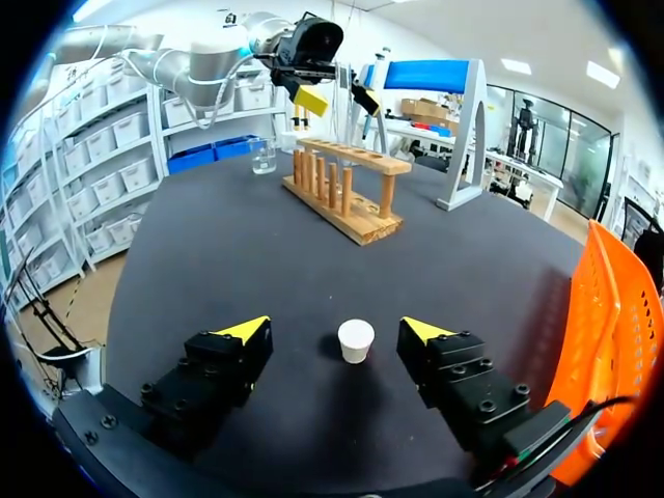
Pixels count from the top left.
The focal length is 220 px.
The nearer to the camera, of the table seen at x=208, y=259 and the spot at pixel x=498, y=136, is the table seen at x=208, y=259.
